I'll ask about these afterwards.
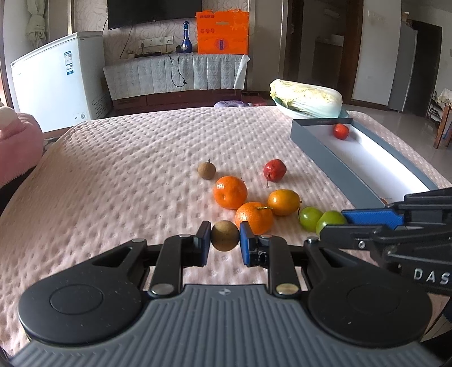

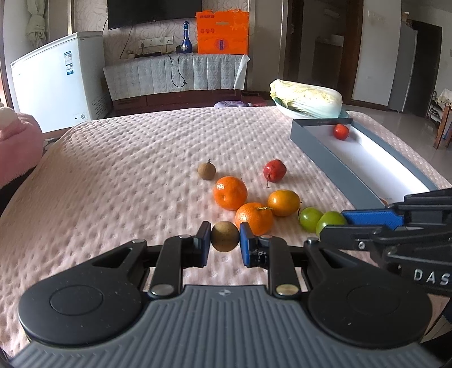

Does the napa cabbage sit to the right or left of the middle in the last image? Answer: right
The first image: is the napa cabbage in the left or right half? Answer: right
